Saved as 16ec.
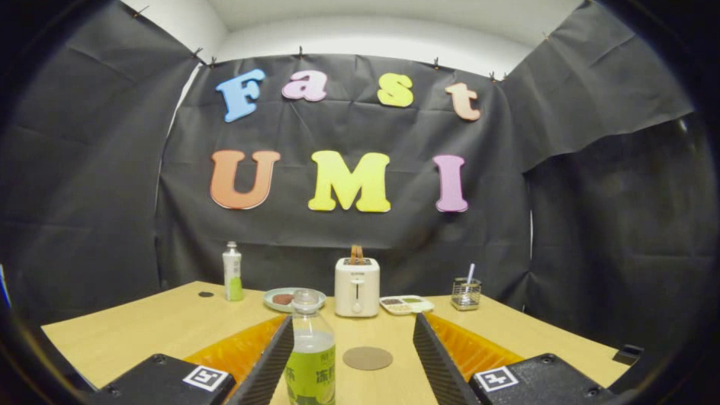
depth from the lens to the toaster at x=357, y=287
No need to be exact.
60 centimeters
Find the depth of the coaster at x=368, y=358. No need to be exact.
36 centimeters
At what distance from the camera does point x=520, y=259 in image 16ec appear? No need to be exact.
96 centimeters
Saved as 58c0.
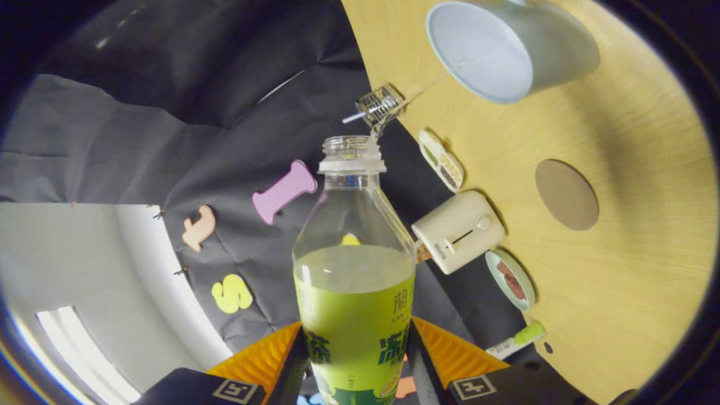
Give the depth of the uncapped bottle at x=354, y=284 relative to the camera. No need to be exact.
9 centimeters
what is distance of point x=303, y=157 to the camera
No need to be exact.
90 centimeters
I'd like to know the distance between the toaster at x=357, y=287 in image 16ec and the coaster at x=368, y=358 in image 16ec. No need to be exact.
26 centimeters
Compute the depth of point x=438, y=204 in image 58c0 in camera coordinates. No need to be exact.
75 centimeters
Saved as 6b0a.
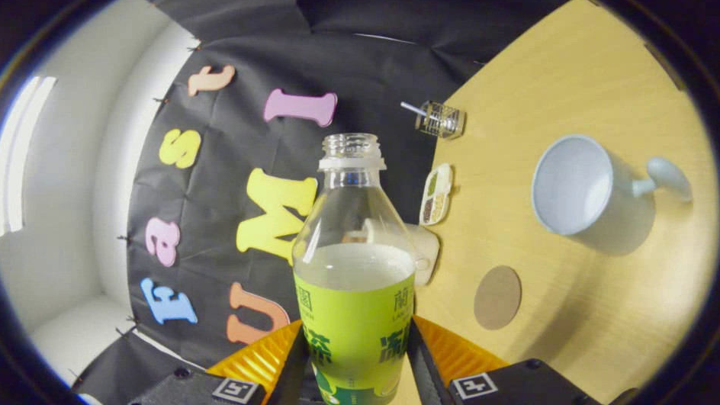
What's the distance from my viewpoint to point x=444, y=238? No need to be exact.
57 centimeters
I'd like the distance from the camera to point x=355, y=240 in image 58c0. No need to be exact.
10 centimeters
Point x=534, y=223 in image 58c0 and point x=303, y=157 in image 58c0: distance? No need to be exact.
79 centimeters
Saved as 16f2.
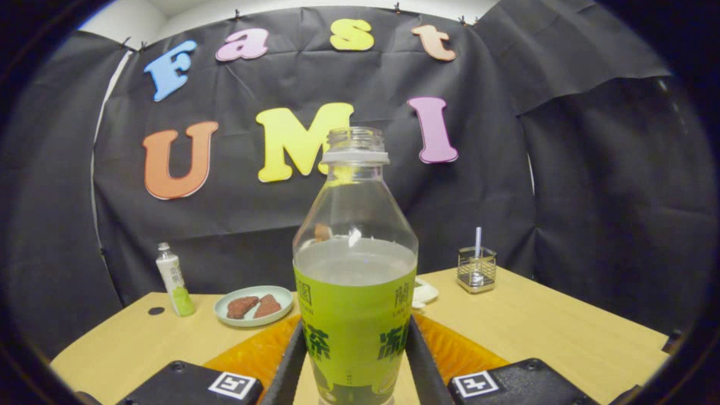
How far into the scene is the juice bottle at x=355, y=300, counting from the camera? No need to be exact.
9 centimeters
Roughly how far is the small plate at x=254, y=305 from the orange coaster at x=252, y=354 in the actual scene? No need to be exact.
50 centimeters
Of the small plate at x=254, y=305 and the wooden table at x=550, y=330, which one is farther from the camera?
the small plate
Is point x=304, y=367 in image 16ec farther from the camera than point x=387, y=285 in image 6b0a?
yes
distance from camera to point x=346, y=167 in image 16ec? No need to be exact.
102 centimeters
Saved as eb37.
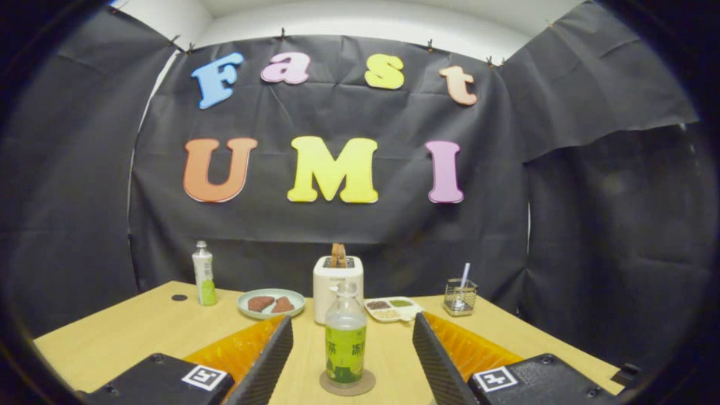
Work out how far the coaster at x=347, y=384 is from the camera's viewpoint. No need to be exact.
28 centimeters
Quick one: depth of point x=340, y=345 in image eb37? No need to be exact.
28 centimeters
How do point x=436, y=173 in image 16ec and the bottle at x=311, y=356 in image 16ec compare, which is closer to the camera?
the bottle at x=311, y=356 in image 16ec
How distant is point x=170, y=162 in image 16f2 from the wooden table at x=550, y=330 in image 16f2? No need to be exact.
112 centimeters
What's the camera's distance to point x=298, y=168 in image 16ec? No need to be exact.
100 centimeters
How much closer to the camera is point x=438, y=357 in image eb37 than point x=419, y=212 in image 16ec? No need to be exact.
90 centimeters
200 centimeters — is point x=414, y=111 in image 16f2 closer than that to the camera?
yes
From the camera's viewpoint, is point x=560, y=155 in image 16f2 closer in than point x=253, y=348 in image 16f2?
no
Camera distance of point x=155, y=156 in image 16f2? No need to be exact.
62 centimeters
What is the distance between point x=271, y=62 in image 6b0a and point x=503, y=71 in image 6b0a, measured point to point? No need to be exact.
89 centimeters
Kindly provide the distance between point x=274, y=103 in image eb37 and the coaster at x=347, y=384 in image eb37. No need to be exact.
107 centimeters
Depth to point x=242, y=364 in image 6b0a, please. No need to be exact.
7 centimeters
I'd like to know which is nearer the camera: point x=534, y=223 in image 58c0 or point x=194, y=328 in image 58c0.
point x=534, y=223 in image 58c0
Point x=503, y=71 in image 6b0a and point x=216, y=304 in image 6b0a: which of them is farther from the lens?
point x=216, y=304 in image 6b0a
